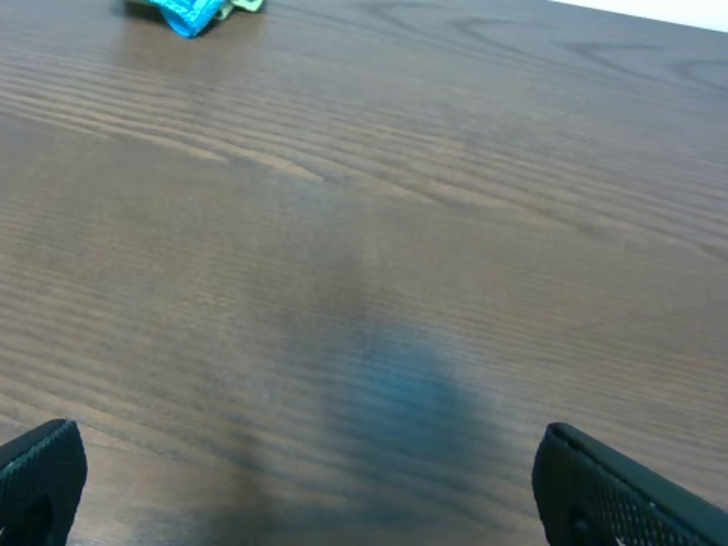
### 8 inches forward along the gripper axis — would that still leave it short of the blue cloth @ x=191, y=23? Answer yes or no.
Yes.

### left or right of the jaws: the blue cloth
Left, I think.

### Would you say the end effector should go up or down, in its camera view, to point directly at the blue cloth?
Go up.

